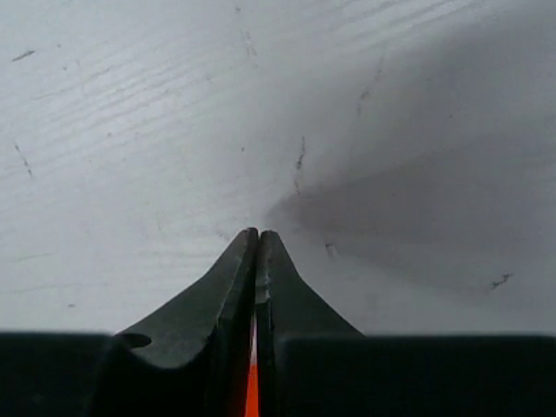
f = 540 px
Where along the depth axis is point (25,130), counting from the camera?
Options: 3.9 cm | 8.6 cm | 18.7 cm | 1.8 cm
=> 18.7 cm
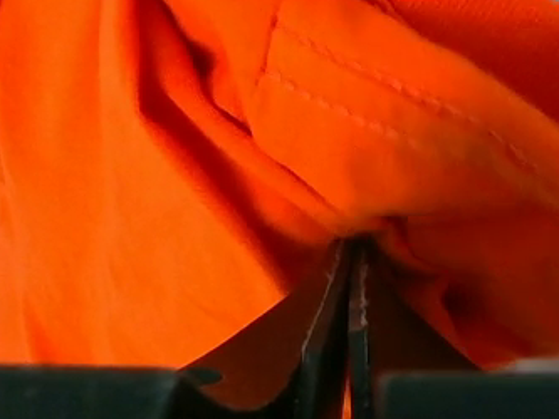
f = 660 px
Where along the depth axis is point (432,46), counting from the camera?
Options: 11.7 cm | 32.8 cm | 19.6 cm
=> 11.7 cm
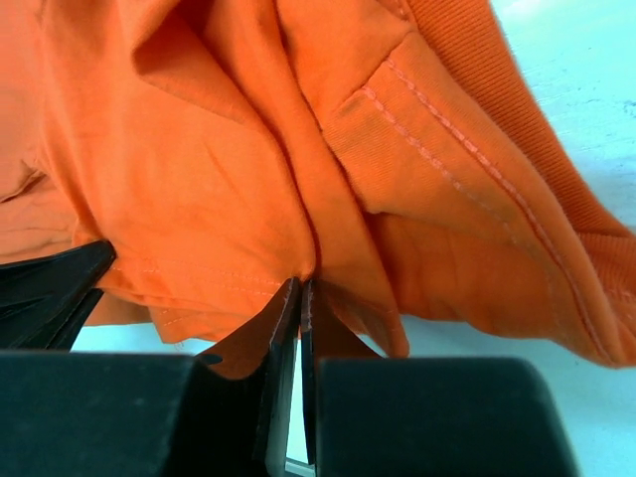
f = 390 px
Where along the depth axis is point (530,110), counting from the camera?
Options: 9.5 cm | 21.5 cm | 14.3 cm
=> 9.5 cm
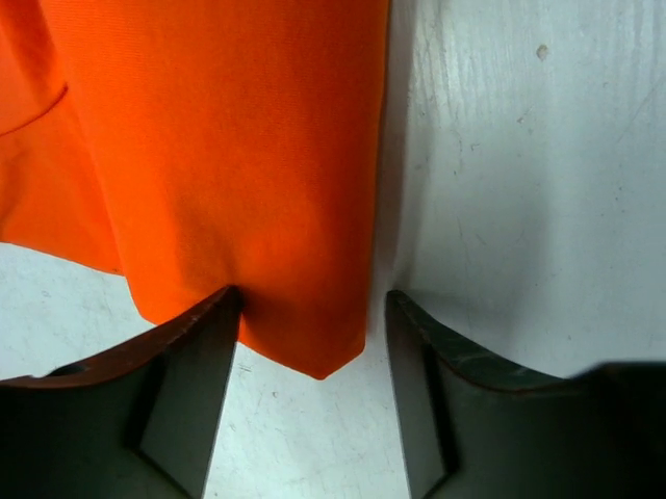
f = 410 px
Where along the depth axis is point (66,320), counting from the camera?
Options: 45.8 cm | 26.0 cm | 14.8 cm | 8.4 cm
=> 26.0 cm
